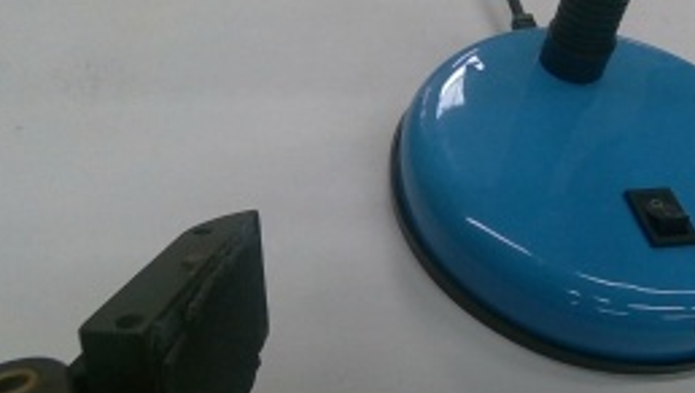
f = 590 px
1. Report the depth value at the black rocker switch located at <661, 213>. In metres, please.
0.159 metres
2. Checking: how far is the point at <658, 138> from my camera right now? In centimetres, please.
18.4 centimetres
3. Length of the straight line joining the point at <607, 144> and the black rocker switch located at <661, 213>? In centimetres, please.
3.2 centimetres
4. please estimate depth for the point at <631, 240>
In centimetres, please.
15.6 centimetres
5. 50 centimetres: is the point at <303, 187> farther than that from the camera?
no
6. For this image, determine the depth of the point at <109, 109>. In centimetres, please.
22.5 centimetres
